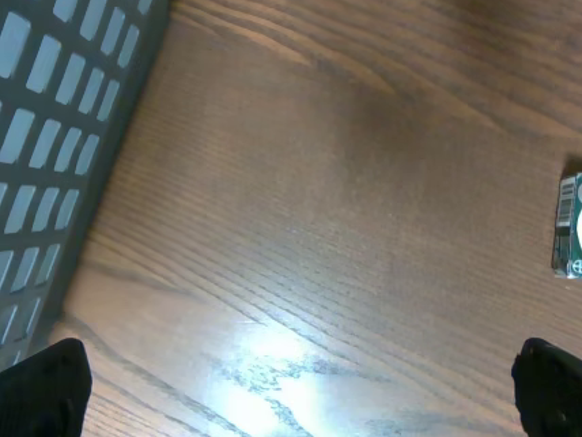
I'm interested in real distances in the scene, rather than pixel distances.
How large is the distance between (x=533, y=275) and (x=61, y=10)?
1.001 feet

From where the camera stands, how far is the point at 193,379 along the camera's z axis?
313 mm

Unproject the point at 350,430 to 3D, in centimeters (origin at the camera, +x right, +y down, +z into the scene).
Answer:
(4.0, 14.2, 29.6)

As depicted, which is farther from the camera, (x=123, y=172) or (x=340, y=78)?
(x=123, y=172)

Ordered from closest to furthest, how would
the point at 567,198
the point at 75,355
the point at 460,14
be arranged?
the point at 75,355
the point at 567,198
the point at 460,14

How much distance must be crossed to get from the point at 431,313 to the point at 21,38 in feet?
0.888

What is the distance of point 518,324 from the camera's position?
0.929 feet

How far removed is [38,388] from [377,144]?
257mm

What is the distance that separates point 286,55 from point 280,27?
2.1cm

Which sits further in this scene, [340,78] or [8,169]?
[340,78]

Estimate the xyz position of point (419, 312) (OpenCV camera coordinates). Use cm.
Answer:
(8.5, 6.2, 29.2)

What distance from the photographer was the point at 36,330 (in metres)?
0.296

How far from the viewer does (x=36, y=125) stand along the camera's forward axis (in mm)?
214

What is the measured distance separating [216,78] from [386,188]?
0.476 ft

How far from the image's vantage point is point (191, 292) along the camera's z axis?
0.315m

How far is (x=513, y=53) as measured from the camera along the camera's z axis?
28.9 centimetres

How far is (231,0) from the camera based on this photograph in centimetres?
31.9

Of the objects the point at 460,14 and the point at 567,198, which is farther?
the point at 460,14

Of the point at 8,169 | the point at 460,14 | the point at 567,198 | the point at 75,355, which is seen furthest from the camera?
the point at 460,14

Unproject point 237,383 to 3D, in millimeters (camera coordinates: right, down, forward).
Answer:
(-37, 114, 308)

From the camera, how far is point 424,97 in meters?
0.296

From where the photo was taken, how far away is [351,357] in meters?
0.298

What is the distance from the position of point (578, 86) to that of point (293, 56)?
0.191 metres
